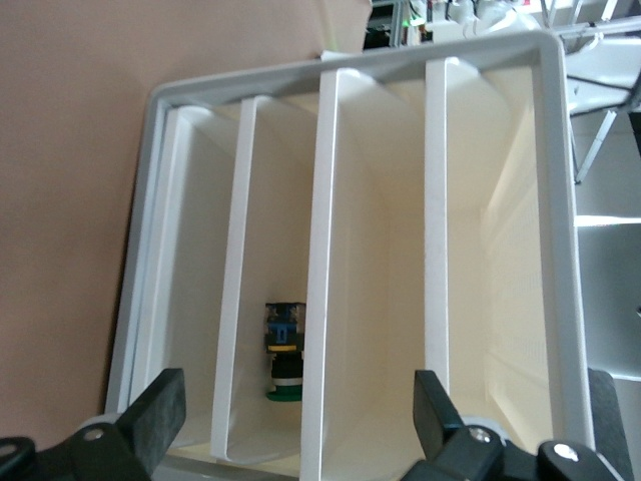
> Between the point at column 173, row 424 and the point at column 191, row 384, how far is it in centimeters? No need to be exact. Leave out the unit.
19
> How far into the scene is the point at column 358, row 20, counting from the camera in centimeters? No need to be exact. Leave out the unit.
107
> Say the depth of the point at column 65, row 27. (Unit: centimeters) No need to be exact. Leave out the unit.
24
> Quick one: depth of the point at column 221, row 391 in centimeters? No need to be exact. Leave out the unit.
25
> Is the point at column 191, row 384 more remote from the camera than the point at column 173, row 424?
yes
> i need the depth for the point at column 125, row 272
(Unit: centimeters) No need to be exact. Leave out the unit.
28
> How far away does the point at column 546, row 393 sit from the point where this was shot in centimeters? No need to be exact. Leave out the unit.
21
